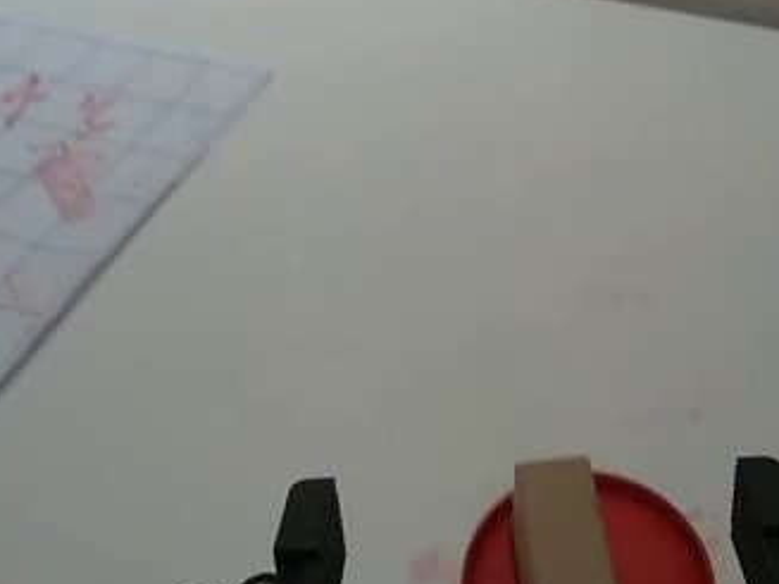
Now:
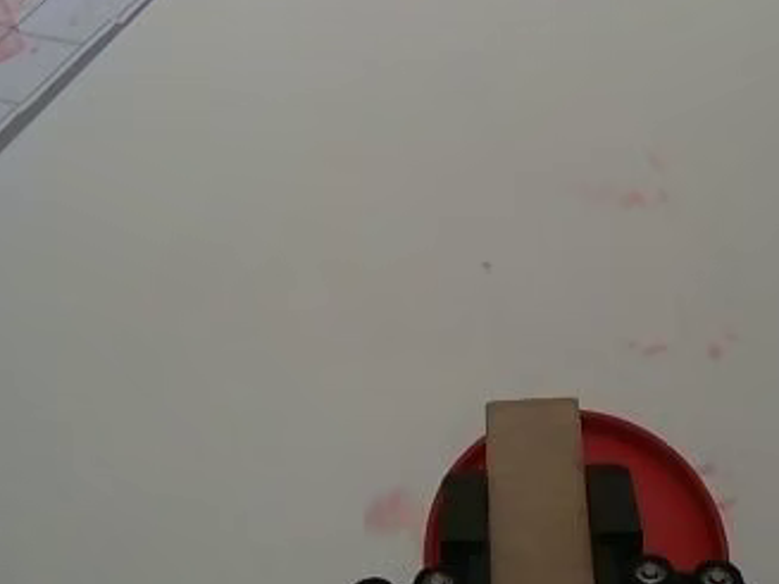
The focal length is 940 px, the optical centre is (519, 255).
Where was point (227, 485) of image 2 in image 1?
hidden
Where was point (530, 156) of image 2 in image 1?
[526, 266]
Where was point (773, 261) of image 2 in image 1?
[739, 337]
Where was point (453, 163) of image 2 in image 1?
[462, 277]
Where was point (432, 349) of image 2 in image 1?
[456, 432]
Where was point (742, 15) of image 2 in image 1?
[698, 134]
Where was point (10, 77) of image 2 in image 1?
[87, 233]
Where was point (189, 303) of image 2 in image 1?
[250, 409]
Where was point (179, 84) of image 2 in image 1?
[228, 229]
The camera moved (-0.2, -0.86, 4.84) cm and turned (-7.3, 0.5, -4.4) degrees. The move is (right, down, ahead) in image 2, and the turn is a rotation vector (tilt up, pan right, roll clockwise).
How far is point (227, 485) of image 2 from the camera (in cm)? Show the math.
Match in image 1: hidden, so can't triangulate
Depth by eye: about 21.0 cm
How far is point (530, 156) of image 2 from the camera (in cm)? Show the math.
Match in image 1: (526, 266)
Lens distortion: small
With the camera's turn undone = (526, 266) rotated by (7.3, -0.5, 4.4) degrees = (522, 146)
Parallax in y = 146 - 156 = -10 px
Pixels from centre = 146 - 255 = -109 px
Depth = (focal length * move down - pixels from centre * move ahead) / parallax = (940 * (-0.86) - (-109) * 4.84) / (-10) = (-808.4 - (-527.56)) / (-10) = -280.84 / (-10) = 28.1 cm
